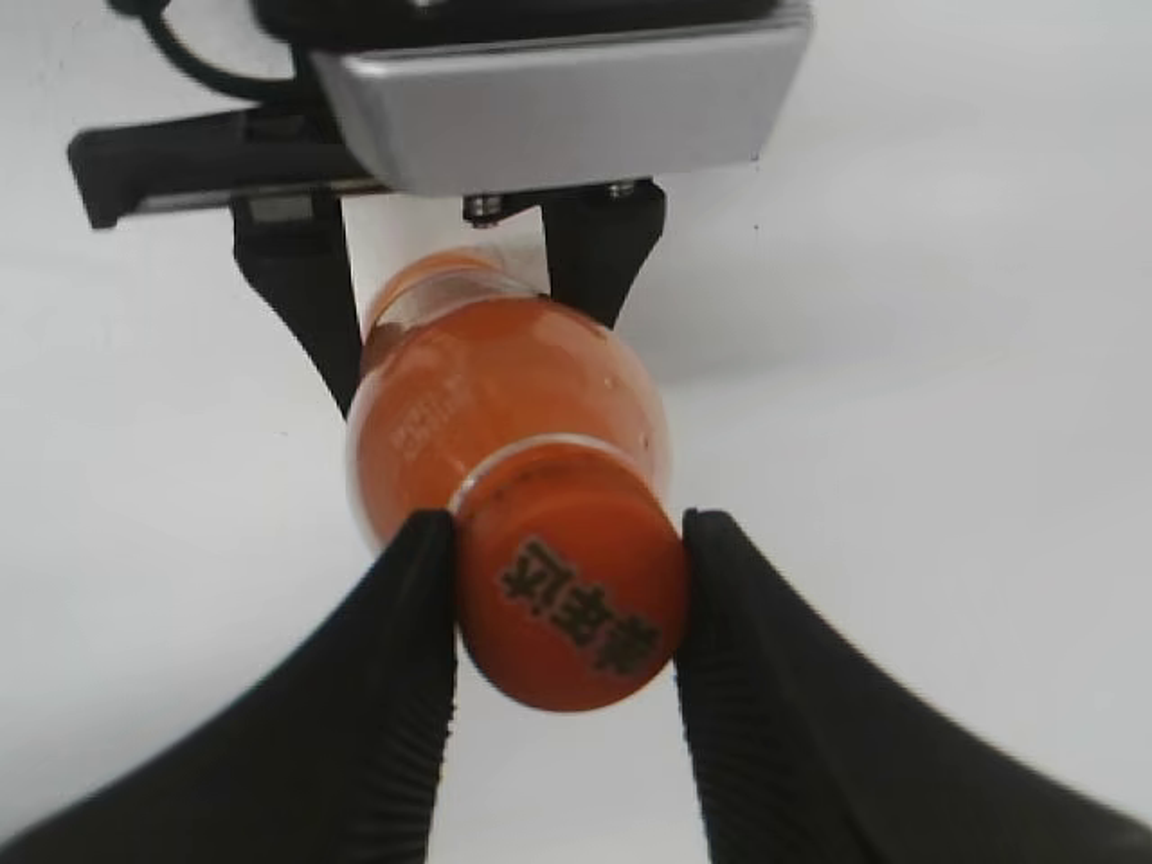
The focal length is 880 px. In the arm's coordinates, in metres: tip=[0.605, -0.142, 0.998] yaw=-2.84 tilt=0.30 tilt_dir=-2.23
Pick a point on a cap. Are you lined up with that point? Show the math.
Cap: at (573, 603)
Spot straight below the gripper: (571, 584)
Error right in the picture ≈ -0.004 m
Error up in the picture ≈ 0.004 m
Picture right, in the arm's axes = (cos(yaw), sin(yaw)) = (cos(-2.84), sin(-2.84)) = (-0.955, -0.297)
Picture up, in the arm's axes = (-sin(yaw), cos(yaw)) = (0.297, -0.955)
Move = error right · picture right + error up · picture up = -0.004 · (-0.955, -0.297) + 0.004 · (0.297, -0.955) = (0.005, -0.003) m
Goal = tip + move = (0.605, -0.142) + (0.005, -0.003) = (0.610, -0.145) m
Distance to move = √(0.005² + (-0.003)²) = 0.006 m
Lined up (within 0.02 m)? 0.006 < 0.02, so yes
